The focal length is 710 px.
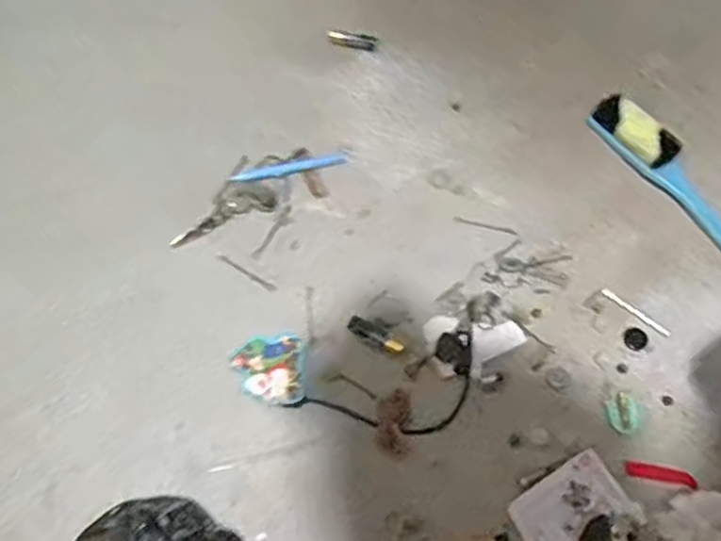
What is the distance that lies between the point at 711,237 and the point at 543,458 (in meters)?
0.273

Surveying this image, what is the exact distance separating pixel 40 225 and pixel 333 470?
34.5 cm

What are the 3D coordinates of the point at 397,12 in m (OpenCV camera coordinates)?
(0.040, -0.280, 0.772)

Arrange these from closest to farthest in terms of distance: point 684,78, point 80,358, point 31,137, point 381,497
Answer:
point 381,497 < point 80,358 < point 31,137 < point 684,78

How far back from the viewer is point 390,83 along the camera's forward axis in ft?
2.338

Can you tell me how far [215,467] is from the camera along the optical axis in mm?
517

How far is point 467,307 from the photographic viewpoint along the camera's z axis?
59.9 centimetres

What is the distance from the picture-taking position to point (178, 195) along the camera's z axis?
636 millimetres

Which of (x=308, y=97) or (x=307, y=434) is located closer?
(x=307, y=434)

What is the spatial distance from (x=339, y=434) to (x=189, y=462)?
0.111 meters

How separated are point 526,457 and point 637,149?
1.051 feet

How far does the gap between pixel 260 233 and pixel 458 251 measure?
17.3 cm

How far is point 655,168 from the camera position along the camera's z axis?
0.666 meters

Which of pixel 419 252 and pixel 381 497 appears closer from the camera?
pixel 381 497

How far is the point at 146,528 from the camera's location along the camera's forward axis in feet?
1.599

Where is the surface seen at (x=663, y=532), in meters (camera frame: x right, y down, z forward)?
(0.217, 0.188, 0.510)

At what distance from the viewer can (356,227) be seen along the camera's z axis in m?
0.628

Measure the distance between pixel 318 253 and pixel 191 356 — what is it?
0.136 m

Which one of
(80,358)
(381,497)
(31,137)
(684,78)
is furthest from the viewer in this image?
(684,78)

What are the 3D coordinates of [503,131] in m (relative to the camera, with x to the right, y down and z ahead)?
(0.140, -0.136, 0.695)

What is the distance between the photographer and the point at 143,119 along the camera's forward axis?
26.61 inches

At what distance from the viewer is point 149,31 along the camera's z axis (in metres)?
0.736

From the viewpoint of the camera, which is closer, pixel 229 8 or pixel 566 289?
pixel 566 289
